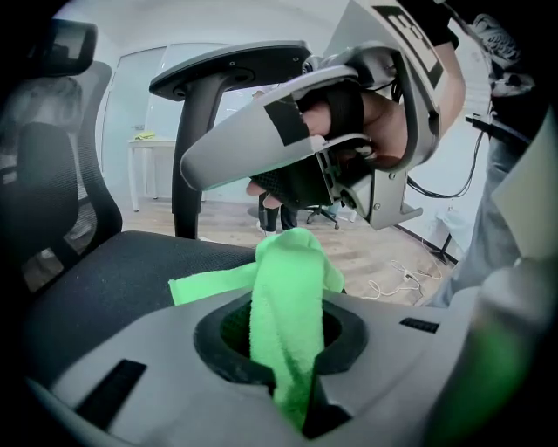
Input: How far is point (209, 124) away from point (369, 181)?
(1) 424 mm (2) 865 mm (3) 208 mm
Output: 3
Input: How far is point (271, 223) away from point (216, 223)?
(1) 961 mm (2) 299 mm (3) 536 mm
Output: 3
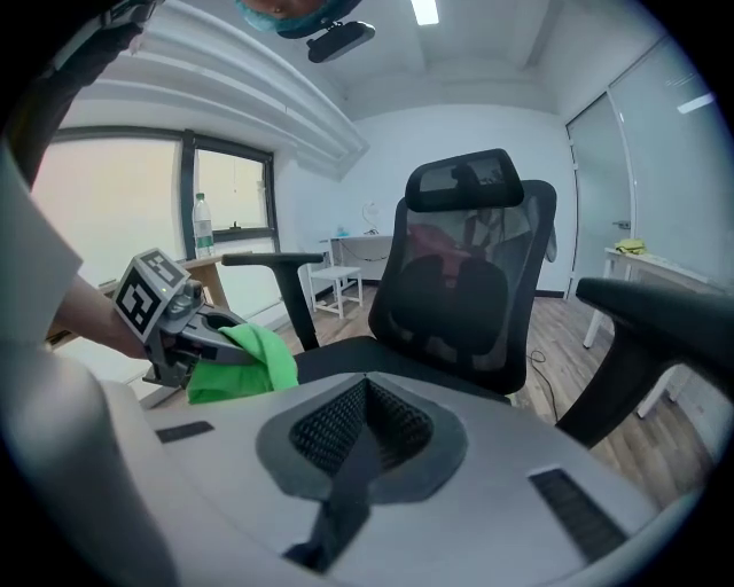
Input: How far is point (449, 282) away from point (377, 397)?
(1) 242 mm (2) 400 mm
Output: 2
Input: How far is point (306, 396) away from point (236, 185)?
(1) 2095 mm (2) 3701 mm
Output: 1
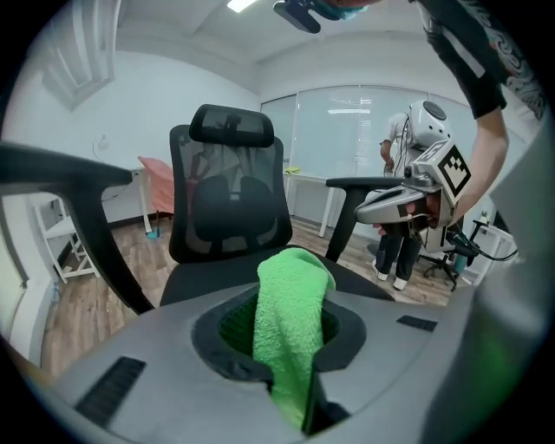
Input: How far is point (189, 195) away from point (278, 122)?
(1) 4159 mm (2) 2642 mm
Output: 2
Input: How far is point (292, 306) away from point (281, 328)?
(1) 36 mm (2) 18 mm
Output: 2
